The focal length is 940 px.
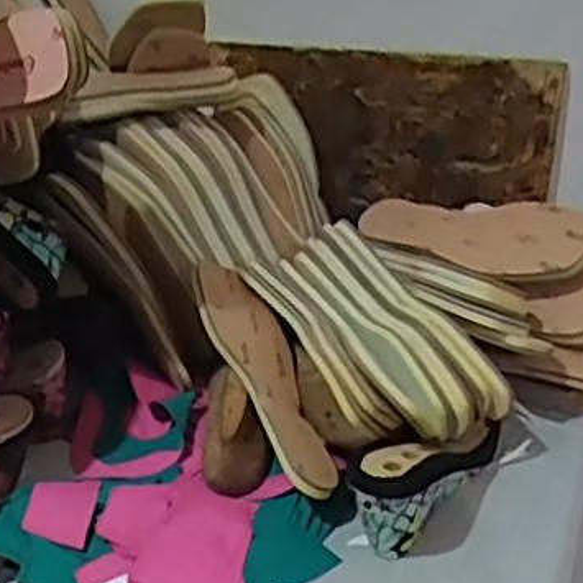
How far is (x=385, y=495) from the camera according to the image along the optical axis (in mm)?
677

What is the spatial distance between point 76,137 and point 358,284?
0.961ft

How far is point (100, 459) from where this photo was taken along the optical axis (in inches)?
32.90

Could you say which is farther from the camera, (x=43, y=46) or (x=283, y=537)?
(x=283, y=537)

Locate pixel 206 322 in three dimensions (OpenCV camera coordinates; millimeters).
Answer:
(-74, 27, 806)

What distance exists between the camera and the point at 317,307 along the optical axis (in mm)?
820

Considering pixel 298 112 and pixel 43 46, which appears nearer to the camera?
pixel 43 46

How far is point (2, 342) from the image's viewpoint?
78.1 cm

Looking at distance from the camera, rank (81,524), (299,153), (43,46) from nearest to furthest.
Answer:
(43,46)
(81,524)
(299,153)

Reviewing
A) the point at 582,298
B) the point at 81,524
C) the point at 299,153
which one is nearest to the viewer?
the point at 81,524

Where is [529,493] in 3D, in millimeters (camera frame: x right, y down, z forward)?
(201, 172, 795)

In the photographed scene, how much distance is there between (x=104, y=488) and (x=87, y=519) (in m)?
0.049

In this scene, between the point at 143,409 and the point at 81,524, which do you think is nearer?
the point at 81,524

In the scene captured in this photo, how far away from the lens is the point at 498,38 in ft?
2.597

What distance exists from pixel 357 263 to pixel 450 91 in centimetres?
18.2

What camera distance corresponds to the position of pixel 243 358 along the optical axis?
0.791 meters

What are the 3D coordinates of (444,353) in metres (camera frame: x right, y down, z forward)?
(0.125, 0.052, 0.775)

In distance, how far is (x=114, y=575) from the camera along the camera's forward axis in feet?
2.308

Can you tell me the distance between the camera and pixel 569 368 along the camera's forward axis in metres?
0.818

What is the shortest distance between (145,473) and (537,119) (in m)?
0.477

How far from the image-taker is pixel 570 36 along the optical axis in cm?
75.4

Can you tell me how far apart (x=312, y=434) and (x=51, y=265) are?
0.863 ft

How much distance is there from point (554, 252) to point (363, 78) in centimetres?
25.3
